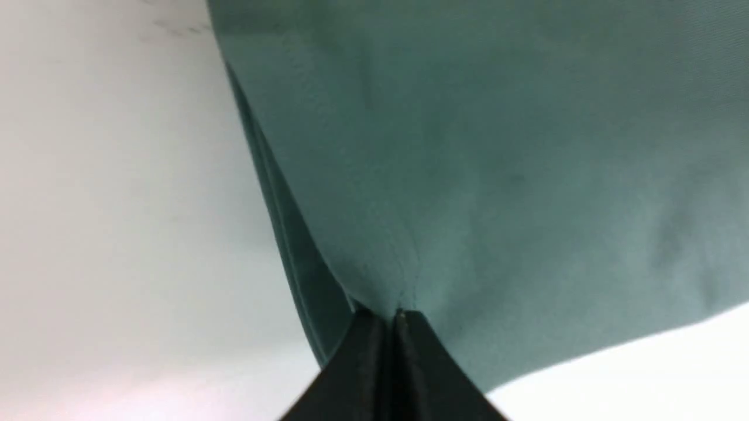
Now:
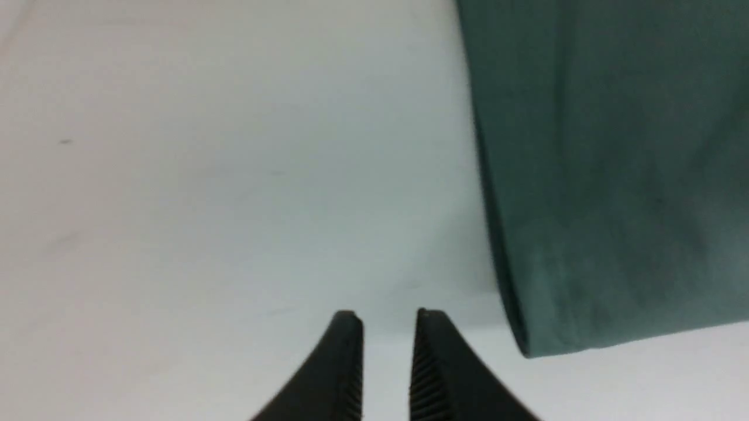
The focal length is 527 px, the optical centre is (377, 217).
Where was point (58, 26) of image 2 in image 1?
out of view
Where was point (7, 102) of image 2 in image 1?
out of view
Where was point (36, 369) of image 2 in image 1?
out of view
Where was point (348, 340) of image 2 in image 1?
on the gripper
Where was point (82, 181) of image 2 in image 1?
out of view
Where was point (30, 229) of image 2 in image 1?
out of view
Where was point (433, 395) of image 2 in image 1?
on the gripper
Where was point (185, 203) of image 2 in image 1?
out of view
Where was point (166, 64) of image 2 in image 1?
out of view
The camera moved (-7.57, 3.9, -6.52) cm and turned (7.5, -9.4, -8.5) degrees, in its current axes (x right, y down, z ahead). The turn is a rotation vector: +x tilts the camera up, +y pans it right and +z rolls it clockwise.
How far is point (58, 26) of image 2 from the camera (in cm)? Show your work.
Match in image 1: out of view, so can't triangulate
Estimated depth: about 22.7 cm
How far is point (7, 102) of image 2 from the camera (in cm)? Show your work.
Match in image 1: out of view, so can't triangulate
Estimated depth: about 23.7 cm
